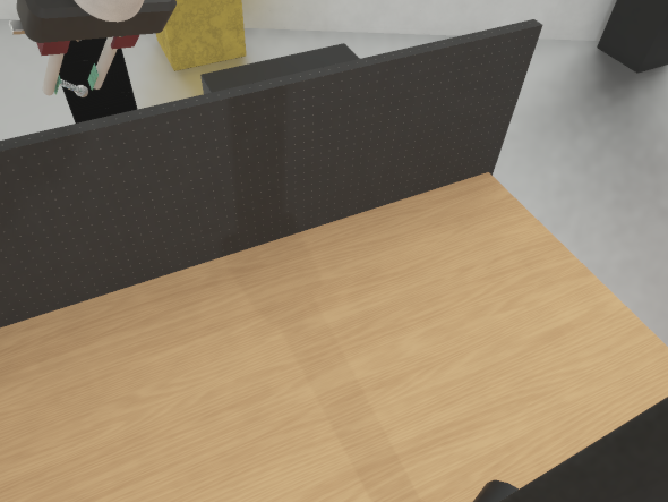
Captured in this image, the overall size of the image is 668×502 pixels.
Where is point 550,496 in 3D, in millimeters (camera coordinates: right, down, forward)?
(119, 135, 304)

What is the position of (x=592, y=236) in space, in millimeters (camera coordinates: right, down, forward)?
(984, -55, 2120)

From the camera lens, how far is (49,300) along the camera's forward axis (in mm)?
756

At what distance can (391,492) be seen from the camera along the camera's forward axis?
628 mm

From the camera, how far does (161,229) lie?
0.759m

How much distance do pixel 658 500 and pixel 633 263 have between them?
2.039 meters

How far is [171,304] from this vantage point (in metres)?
0.791

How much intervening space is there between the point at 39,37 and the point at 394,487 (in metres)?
0.568

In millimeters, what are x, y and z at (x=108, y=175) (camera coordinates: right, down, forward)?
(-278, -93, 661)

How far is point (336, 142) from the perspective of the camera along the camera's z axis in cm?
79.6

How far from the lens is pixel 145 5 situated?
1.326 feet

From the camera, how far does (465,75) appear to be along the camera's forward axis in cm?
82.2

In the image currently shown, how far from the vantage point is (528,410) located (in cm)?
70.5

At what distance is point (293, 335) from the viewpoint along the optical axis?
2.506 feet
